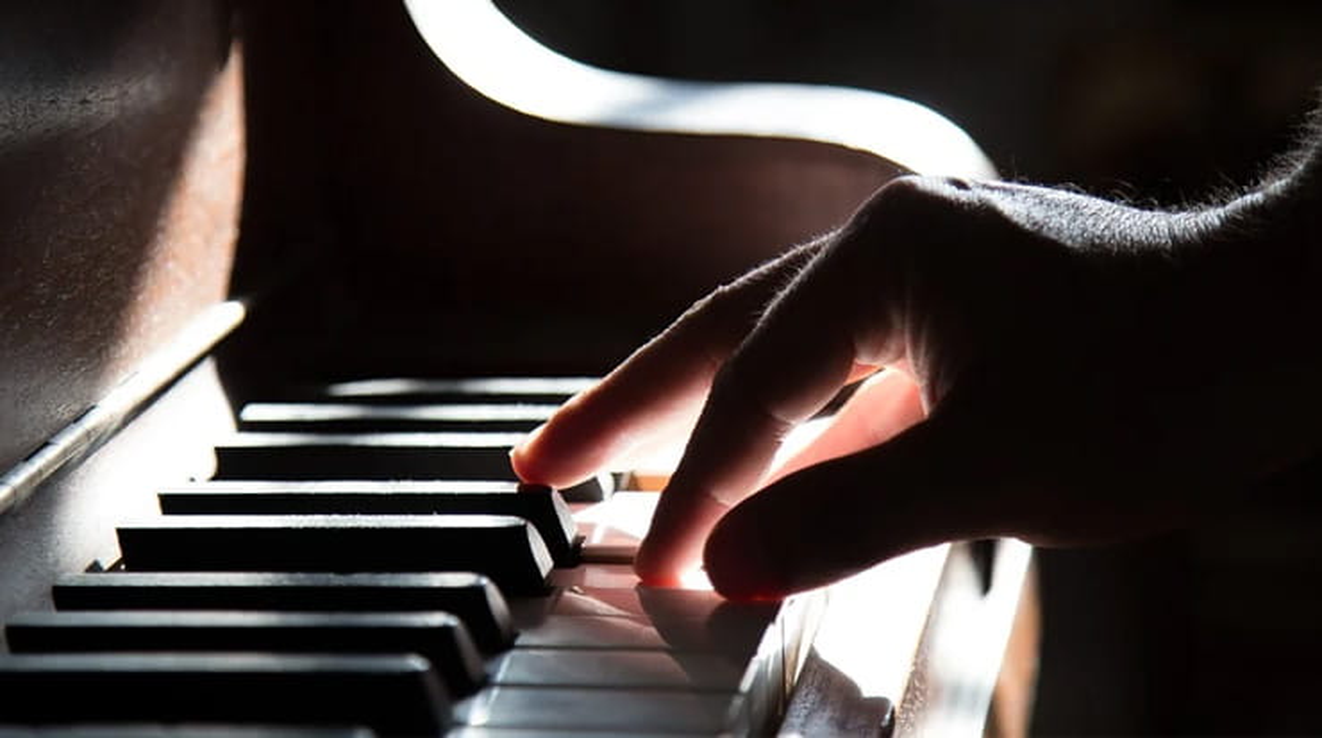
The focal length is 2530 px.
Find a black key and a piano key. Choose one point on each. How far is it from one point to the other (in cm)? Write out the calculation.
Black key: at (256, 637), depth ≈ 49.6 cm
Piano key: at (295, 594), depth ≈ 51.7 cm
Offset across the image ≈ 0.8 cm
Depth offset = 51.7 − 49.6 = 2.1 cm
Distance = √(offset across the image² + depth offset²) = √(0.8² + 2.1²) = 2.2 cm
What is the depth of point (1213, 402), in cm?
54.5
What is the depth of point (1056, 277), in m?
0.553
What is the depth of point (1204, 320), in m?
0.549
